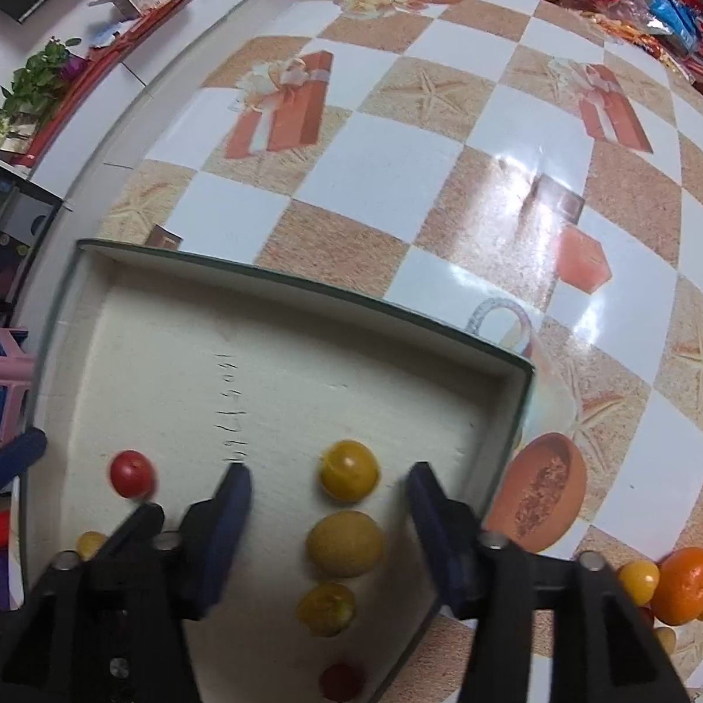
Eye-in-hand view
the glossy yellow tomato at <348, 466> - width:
2.1 cm
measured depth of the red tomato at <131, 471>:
13.7 cm
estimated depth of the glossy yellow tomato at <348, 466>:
12.0 cm
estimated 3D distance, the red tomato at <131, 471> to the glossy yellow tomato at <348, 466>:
9.5 cm
